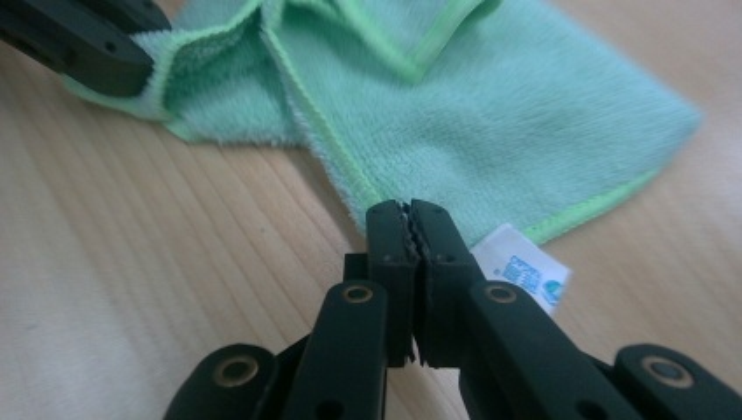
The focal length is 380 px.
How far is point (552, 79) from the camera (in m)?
0.138
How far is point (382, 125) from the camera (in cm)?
12.3
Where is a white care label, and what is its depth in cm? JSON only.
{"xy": [513, 261], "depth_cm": 10.0}
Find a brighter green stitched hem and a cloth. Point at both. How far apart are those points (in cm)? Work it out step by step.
Brighter green stitched hem: pixel (566, 221), depth ≈ 11.4 cm
Cloth: pixel (462, 105), depth ≈ 12.6 cm
Offset in the image plane ≈ 4.7 cm
Depth offset = 12.6 - 11.4 = 1.2 cm
Distance = sqrt(offset in the image plane^2 + depth offset^2) = sqrt(4.7^2 + 1.2^2) = 4.9 cm
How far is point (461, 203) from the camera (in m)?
0.112
